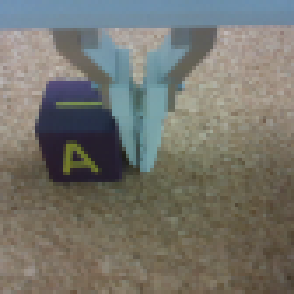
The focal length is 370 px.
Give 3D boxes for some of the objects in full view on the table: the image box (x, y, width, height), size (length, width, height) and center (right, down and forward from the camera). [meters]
1. dark purple cube: [35, 80, 87, 102]; [0.037, 0.037, 0.037]; [-0.030, -0.007, 0.174] m

